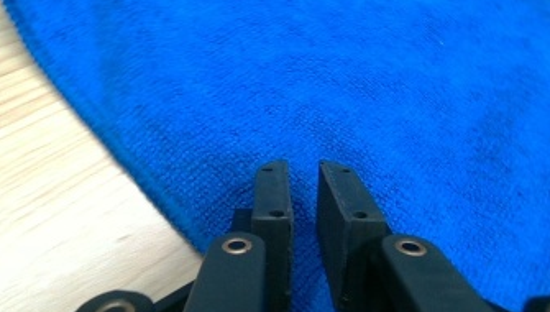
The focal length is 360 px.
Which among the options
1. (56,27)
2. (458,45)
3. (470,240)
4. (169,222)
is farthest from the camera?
(458,45)

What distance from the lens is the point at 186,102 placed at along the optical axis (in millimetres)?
147

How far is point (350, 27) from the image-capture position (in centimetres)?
19.5

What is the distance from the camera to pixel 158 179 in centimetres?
12.1

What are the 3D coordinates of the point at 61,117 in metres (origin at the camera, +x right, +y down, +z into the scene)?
(-0.081, -0.015, 0.133)

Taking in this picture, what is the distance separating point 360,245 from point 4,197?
0.115m

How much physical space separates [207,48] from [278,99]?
0.041 meters

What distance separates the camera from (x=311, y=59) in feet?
0.591

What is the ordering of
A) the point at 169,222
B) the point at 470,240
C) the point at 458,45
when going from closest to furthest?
the point at 169,222, the point at 470,240, the point at 458,45

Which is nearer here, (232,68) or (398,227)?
(398,227)

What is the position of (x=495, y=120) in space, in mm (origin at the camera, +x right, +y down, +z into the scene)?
(110, -18, 180)

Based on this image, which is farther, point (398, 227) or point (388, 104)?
point (388, 104)

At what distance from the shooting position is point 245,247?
7.1 centimetres

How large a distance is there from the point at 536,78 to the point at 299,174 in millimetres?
160

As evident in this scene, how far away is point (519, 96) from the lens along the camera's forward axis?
19.3 cm

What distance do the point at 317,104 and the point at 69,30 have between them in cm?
11.7

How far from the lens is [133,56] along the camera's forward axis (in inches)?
6.17

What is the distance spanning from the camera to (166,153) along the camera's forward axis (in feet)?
0.421

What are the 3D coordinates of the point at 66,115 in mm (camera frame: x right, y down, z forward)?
(-75, -14, 127)

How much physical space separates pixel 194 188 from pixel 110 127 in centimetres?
4.1

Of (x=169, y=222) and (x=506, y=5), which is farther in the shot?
(x=506, y=5)

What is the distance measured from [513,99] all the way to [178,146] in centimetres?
17.4

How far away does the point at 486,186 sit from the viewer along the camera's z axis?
15.8cm
